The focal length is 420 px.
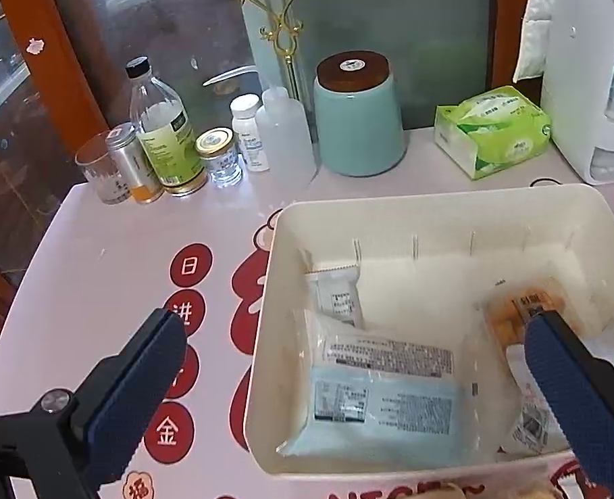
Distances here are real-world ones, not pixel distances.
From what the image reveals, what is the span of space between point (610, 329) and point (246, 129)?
0.468 meters

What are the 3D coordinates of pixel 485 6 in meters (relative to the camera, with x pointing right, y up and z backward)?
(0.245, 0.334, -0.465)

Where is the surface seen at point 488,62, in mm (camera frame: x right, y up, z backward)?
(269, 277, -535)

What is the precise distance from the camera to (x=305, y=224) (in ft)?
1.344

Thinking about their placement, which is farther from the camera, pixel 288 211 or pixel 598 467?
pixel 288 211

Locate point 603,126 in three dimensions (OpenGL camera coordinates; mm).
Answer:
(325, 128, -357)

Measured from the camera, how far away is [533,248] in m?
0.401

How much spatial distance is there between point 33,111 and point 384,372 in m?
1.743

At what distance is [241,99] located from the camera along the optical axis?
52.2cm

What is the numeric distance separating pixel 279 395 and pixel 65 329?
318 mm

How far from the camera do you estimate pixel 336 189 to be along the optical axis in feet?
1.737

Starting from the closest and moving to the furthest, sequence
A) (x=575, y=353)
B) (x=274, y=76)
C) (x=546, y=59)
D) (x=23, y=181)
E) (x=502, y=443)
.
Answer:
(x=575, y=353) < (x=502, y=443) < (x=546, y=59) < (x=274, y=76) < (x=23, y=181)

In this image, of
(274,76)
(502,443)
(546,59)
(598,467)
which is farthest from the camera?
(274,76)

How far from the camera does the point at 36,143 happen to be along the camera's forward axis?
4.734ft

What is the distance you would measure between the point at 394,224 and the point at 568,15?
32.3 centimetres

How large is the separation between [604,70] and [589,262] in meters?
0.203

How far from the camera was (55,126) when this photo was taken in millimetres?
563

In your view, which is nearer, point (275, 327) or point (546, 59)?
point (275, 327)

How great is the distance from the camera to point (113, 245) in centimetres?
54.3

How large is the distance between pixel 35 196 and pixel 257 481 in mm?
1571

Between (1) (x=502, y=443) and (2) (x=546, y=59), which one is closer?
(1) (x=502, y=443)

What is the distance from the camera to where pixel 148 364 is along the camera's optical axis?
0.094 meters

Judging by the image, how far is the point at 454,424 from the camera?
0.292 m
